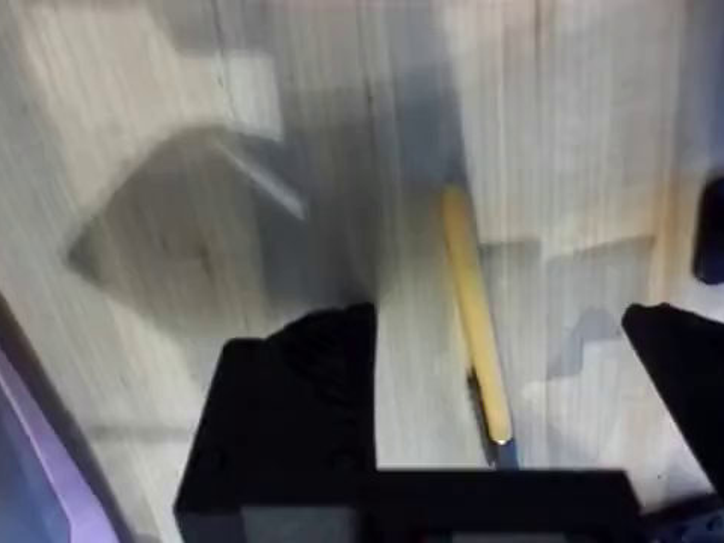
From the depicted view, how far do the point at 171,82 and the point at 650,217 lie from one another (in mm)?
186

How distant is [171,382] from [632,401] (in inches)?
7.97

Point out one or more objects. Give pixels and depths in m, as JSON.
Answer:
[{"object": "wooden table", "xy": [607, 136], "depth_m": 0.204}, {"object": "yellow pen", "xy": [475, 325], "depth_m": 0.213}]

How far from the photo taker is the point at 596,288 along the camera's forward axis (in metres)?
0.23

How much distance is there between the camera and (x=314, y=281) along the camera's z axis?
0.20m

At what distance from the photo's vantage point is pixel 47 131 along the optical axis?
163 mm

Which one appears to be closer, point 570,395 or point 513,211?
point 513,211

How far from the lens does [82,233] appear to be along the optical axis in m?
0.17

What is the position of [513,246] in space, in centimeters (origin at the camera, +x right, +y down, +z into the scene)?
(5.9, -1.0, 21.1)

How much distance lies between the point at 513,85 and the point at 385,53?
0.05 metres

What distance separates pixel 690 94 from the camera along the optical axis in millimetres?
206

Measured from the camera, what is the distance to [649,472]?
0.27m

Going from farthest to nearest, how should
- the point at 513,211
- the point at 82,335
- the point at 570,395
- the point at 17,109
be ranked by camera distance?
the point at 570,395 > the point at 513,211 > the point at 82,335 > the point at 17,109

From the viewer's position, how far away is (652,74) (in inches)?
7.87

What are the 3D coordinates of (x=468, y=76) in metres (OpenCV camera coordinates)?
(0.036, -0.066, 0.185)

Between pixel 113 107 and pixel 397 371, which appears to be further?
pixel 397 371

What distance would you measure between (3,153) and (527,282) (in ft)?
0.60

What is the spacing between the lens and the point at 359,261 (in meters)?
0.20
